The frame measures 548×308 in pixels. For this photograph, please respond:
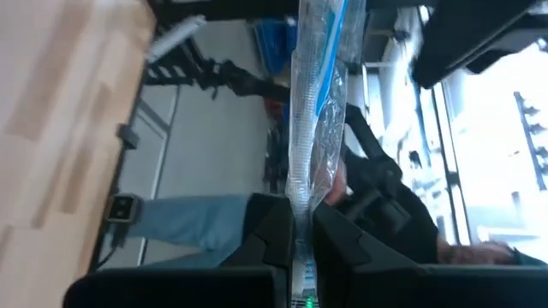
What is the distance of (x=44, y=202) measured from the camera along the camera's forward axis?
35.1 centimetres

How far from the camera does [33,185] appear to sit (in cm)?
33.8

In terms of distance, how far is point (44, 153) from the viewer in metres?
0.350

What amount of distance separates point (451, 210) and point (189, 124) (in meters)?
2.401

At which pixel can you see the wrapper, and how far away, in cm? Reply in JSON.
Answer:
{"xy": [316, 103], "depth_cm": 9.9}

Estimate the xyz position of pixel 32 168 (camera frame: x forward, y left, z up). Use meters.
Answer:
(0.336, 0.298, -0.015)

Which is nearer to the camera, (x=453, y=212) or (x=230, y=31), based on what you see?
(x=453, y=212)

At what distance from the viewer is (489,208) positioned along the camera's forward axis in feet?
7.177

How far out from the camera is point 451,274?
0.115ft

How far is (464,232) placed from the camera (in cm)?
217.6

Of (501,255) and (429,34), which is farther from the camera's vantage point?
(501,255)

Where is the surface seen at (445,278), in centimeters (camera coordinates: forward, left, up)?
(3.5, -2.2, -1.6)

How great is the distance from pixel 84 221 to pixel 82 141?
0.120 meters

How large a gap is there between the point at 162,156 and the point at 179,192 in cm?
40.9

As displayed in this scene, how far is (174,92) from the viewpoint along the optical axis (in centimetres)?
235.4

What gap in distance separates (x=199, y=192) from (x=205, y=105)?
906mm

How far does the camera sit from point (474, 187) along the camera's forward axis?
2.285 meters

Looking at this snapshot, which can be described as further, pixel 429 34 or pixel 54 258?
pixel 54 258
